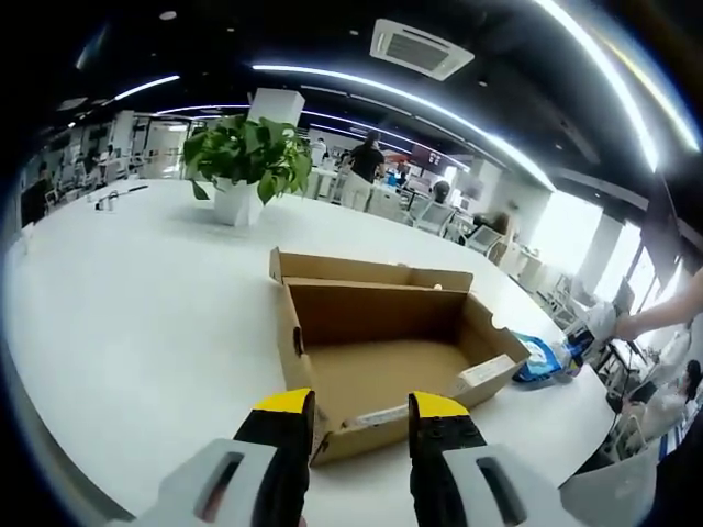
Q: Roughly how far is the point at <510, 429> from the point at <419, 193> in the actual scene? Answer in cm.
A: 317.8 centimetres
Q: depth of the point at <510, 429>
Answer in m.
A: 0.231 metres
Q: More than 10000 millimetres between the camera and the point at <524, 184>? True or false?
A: false
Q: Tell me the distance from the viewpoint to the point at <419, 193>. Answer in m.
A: 2.975 metres
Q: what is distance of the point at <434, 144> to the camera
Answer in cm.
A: 505.7 centimetres
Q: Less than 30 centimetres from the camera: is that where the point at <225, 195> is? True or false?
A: false
